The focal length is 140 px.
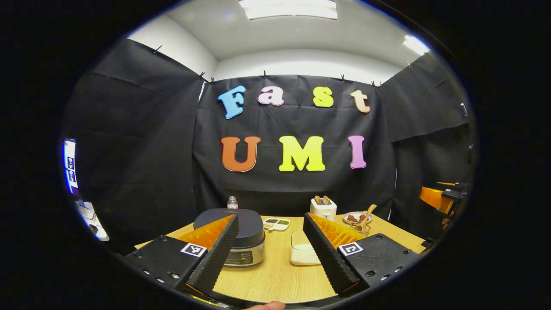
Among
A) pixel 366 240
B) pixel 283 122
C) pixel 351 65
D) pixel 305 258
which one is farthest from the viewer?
pixel 351 65

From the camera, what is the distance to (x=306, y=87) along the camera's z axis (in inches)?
41.39

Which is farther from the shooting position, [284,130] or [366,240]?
[284,130]

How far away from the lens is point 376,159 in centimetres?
93.3

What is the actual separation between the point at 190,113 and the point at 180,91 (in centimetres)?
24.5

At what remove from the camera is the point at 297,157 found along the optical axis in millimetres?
1007

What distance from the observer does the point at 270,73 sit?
109.7cm

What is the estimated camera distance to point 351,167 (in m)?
0.945

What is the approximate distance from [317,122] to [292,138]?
0.267 meters

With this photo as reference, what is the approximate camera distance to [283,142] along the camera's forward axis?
102.5 cm

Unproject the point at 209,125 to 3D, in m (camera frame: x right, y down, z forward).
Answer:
(-0.553, -0.303, 1.020)

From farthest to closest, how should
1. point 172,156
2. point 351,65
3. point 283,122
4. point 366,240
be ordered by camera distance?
point 351,65 > point 283,122 > point 172,156 > point 366,240

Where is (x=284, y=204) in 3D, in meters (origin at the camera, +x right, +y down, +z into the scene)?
(0.065, 0.397, 0.954)

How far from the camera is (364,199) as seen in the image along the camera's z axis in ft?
3.030

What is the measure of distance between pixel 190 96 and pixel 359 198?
1739mm

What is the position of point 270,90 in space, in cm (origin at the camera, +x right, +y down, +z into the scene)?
(-4.6, -66.0, 107.2)

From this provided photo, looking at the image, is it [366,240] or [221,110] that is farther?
[221,110]

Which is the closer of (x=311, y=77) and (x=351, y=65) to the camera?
(x=311, y=77)

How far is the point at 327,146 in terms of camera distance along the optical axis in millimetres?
1004

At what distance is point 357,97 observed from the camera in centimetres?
100.4

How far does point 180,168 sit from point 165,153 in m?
0.180

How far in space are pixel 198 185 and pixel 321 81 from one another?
149.0 centimetres

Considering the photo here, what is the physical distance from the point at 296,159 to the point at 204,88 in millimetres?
1172
